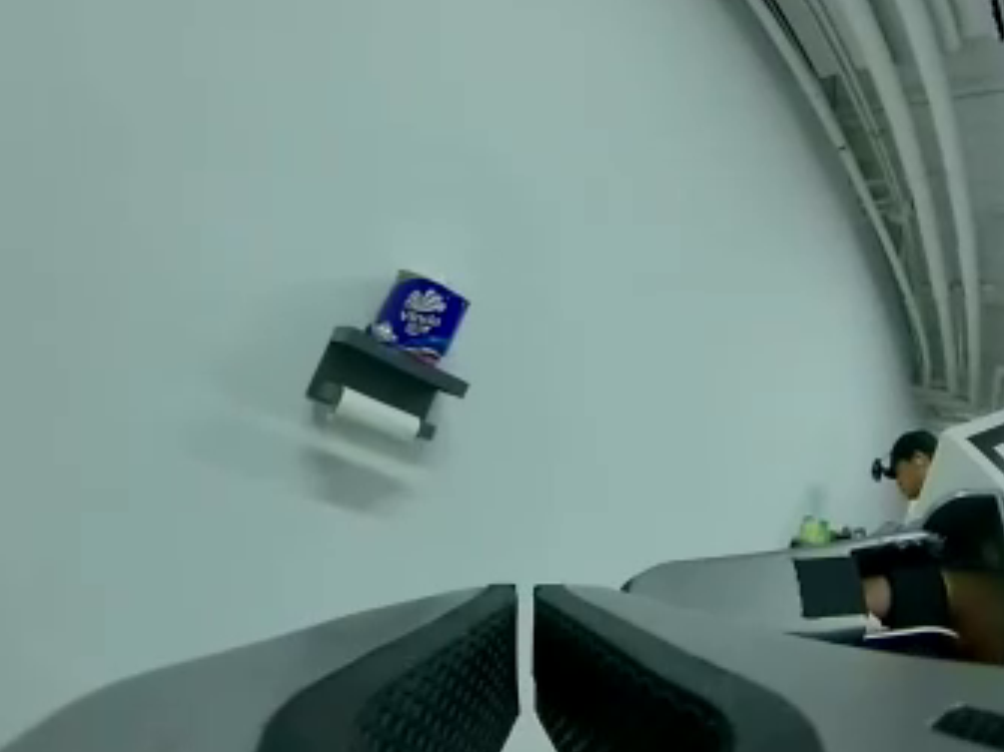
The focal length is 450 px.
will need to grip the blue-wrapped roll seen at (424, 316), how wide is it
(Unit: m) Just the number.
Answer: 0.096
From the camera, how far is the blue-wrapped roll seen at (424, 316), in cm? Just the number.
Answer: 53.6
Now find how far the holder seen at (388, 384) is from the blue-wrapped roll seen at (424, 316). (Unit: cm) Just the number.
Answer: 13.5
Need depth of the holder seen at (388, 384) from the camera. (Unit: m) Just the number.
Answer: 0.614
